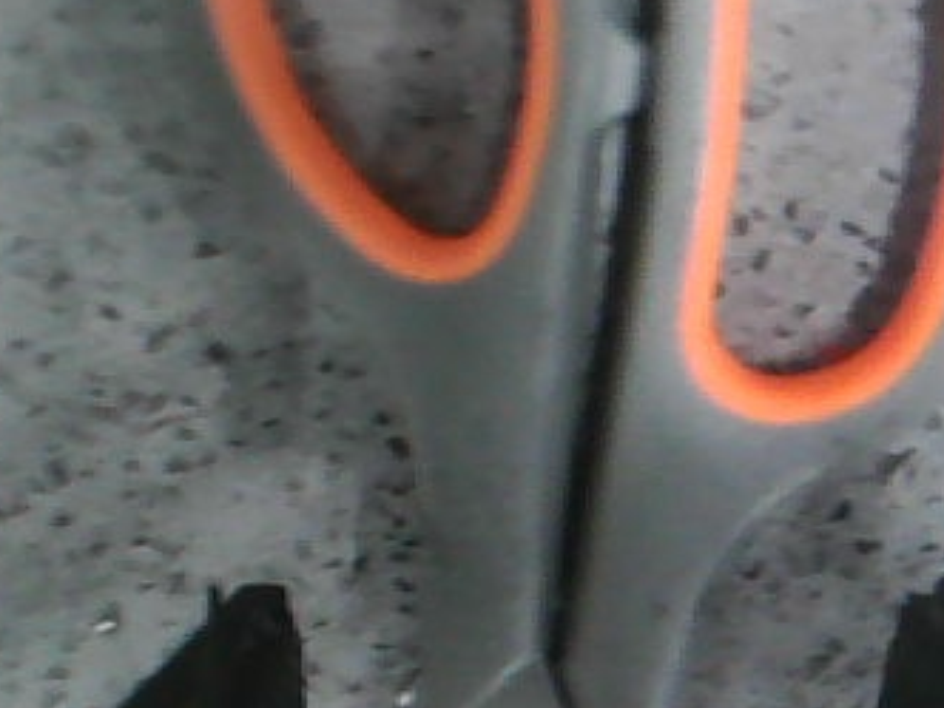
By how much should the gripper move forward to bring its tips level with the scissors? Report lengths in mm. Format: JSON
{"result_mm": 21}
In the wrist cam, what up/down offset separates the end effector's pointing axis from the scissors? Report lengths in mm. Format: JSON Count down as positive.
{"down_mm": -8}
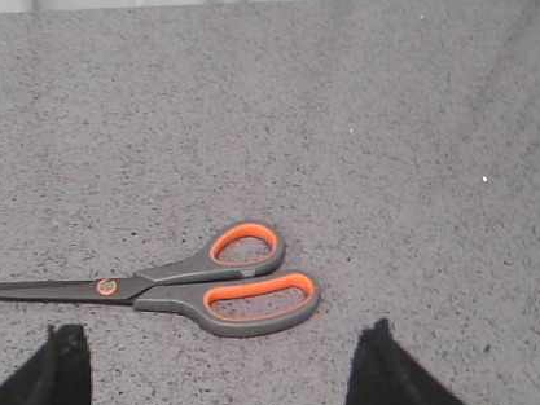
By how much should the gripper move forward to bring its tips level with the scissors? Report lengths in mm. Format: JSON
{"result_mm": 222}
